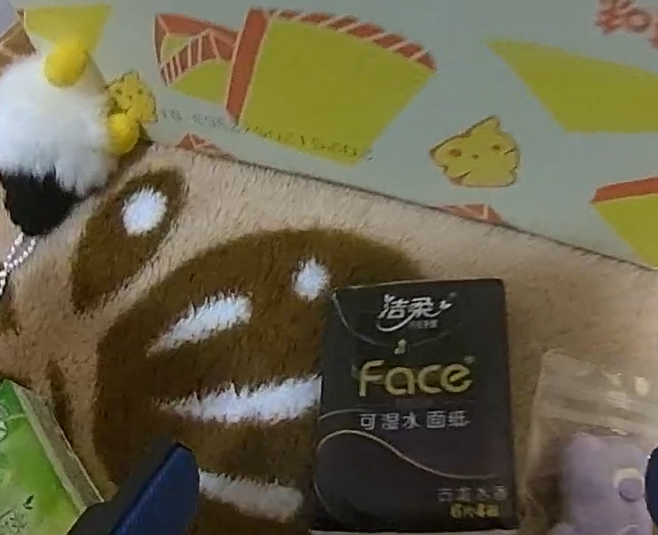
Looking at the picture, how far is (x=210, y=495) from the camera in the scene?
0.144 metres

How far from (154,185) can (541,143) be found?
13.7 centimetres

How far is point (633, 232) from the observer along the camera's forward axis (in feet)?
0.442

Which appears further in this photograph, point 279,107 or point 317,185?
point 317,185

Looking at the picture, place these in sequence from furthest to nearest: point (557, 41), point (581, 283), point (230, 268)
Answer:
1. point (230, 268)
2. point (581, 283)
3. point (557, 41)

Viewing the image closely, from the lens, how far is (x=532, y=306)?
0.149 meters

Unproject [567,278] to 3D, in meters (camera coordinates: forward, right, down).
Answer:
(0.151, 0.070, 0.003)

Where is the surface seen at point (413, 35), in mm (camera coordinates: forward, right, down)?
(114, 17, -52)

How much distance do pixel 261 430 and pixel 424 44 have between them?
0.361 ft

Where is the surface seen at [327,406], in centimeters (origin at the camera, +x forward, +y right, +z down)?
(12.8, -0.1, 3.3)

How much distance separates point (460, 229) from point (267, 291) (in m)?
0.063

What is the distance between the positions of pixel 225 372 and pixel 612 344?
0.114 meters

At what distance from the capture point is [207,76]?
158 mm

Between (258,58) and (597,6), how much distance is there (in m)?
0.088

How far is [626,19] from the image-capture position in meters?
0.086

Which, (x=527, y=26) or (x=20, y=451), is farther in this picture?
(x=20, y=451)

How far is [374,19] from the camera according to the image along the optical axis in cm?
11.5

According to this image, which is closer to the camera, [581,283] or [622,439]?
[622,439]

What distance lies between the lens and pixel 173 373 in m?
0.163

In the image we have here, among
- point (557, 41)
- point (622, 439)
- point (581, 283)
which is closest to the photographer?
point (557, 41)

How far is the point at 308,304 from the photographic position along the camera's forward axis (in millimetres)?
165

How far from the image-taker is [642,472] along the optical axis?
0.117m

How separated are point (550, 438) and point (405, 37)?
0.106 meters
